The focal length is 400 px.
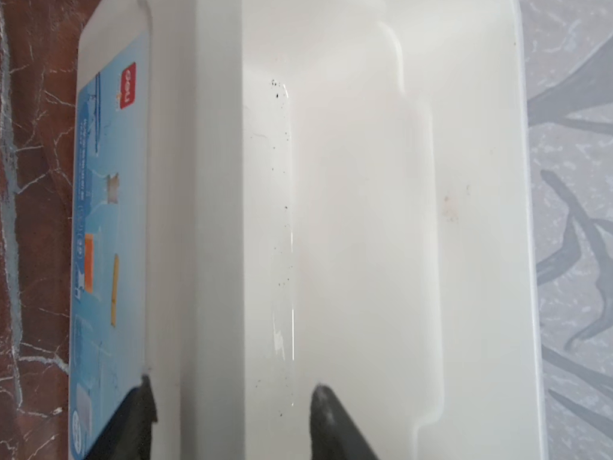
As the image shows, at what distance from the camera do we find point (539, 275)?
544 millimetres

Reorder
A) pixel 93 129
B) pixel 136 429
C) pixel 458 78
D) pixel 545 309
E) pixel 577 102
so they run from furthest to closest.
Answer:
pixel 545 309, pixel 577 102, pixel 458 78, pixel 93 129, pixel 136 429

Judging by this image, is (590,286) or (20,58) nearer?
(20,58)

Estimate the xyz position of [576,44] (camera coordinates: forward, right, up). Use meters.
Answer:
(0.418, 0.249, 0.167)

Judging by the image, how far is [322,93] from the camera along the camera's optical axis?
31.6 centimetres

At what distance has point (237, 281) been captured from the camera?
0.328ft

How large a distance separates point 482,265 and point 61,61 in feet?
0.95

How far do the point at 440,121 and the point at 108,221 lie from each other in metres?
0.23

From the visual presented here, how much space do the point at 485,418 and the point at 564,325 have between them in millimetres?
326

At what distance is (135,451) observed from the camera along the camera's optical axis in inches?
3.09

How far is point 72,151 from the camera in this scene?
0.707 feet

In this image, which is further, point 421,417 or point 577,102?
point 577,102

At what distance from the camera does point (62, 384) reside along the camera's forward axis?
0.22 m

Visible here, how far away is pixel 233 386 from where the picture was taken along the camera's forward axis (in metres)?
0.10

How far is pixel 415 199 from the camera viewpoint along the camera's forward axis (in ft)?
1.02

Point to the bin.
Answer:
(205, 132)

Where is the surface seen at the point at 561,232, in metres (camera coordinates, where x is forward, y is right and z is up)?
(0.508, 0.272, 0.002)

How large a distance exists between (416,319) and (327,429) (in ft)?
0.77

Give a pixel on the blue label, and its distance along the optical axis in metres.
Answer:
(106, 207), 0.168 metres
